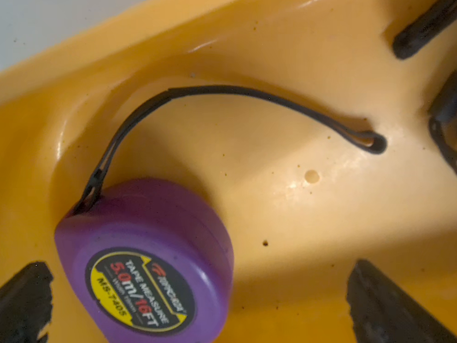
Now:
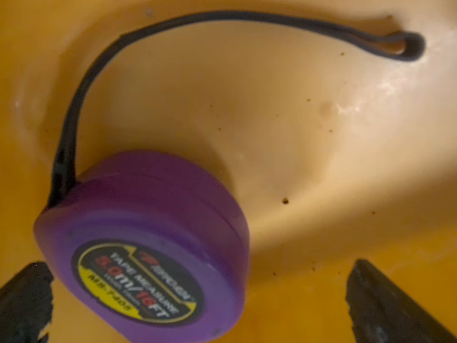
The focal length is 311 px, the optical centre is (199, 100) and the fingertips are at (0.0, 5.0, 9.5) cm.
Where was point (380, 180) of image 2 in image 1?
[341, 239]
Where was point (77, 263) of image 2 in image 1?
[92, 265]
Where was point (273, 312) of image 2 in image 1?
out of view
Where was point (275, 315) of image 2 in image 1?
out of view
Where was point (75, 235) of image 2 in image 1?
[99, 241]
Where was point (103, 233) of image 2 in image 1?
[124, 242]
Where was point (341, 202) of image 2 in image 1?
[309, 252]
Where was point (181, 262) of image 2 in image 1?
[185, 277]
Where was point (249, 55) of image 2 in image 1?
[261, 123]
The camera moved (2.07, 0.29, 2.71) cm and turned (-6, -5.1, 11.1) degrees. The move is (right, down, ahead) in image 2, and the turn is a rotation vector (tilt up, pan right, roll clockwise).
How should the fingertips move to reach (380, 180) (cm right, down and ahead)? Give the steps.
In image 1: (341, 239)
Lens distortion: small
Without the rotation = (341, 239) rotated by (6, 5.1, -11.1) degrees = (392, 175)
Parallax in x = 392 - 380 = 12 px
Pixels from centre = 392 - 199 = 193 px
Depth = (focal length * move right - pixels from centre * move ahead) / parallax = (311 * 2.07 - 193 * 2.71) / 12 = (643.77 - 523.03) / 12 = 120.74 / 12 = 10.1 cm
Right of the camera ≈ 5.9 cm
Down from the camera ≈ 2.4 cm
Offset = (right, down, depth) - fingertips = (5.9, 2.4, 10.1) - (0.0, 5.0, 9.5) = (5.9, -2.6, 0.6) cm
Between the fingers? no
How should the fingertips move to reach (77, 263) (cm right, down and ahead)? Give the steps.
In image 1: (92, 265)
Lens distortion: small
Without the rotation = (92, 265) rotated by (6, 5.1, -11.1) degrees = (154, 236)
Parallax in x = 154 - 77 = 77 px
Pixels from centre = 154 - 199 = -45 px
Depth = (focal length * move right - pixels from centre * move ahead) / parallax = (311 * 2.07 - (-45) * 2.71) / 77 = (643.77 - (-121.95)) / 77 = 765.72 / 77 = 9.9 cm
Right of the camera ≈ -3.9 cm
Down from the camera ≈ 4.9 cm
Offset = (right, down, depth) - fingertips = (-3.9, 4.9, 9.9) - (0.0, 5.0, 9.5) = (-3.9, -0.1, 0.4) cm
Between the fingers? maybe
